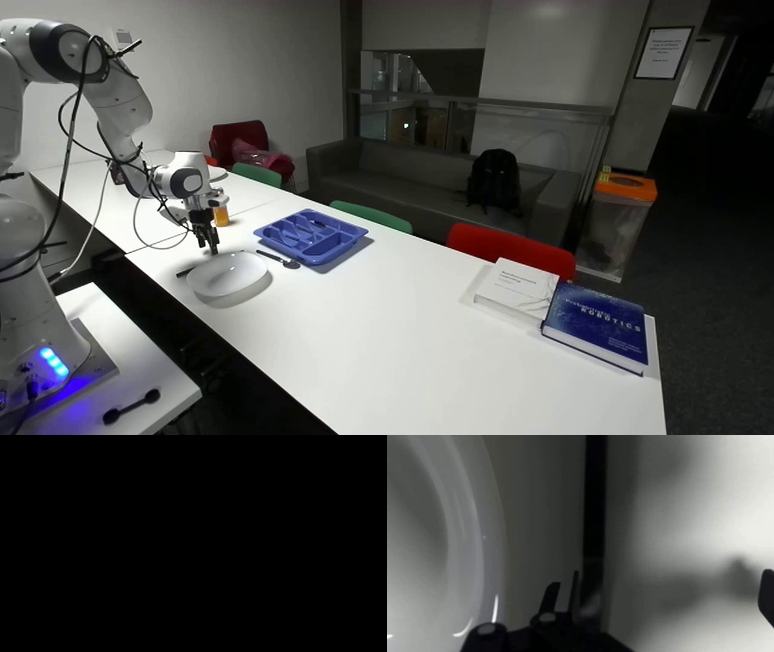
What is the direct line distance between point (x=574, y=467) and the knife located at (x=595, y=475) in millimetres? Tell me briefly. The estimated distance from the knife located at (x=595, y=475) to point (x=574, y=467) is 11 mm.
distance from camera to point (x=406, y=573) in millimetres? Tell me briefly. The camera sees point (x=406, y=573) at a depth of 202 mm.
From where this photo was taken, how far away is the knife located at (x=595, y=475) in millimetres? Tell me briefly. In this image, the depth of the knife located at (x=595, y=475) is roughly 172 mm.
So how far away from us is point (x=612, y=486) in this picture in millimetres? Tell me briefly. The camera sees point (x=612, y=486) at a depth of 173 mm.
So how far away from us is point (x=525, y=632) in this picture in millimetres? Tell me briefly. In camera coordinates, point (x=525, y=632) has a depth of 118 mm.
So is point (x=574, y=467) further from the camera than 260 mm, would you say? No
